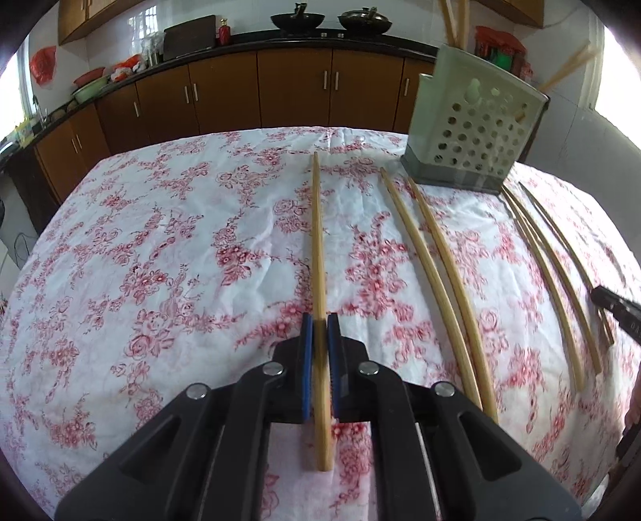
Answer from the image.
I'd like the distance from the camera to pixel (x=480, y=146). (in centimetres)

approximately 19 cm

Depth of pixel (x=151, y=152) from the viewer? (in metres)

approximately 0.27 m

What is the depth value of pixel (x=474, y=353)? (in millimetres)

approximately 117 mm

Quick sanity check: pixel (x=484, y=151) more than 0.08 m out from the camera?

yes

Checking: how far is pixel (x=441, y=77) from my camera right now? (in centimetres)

approximately 14 cm

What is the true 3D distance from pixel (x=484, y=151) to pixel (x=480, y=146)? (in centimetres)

approximately 1 cm

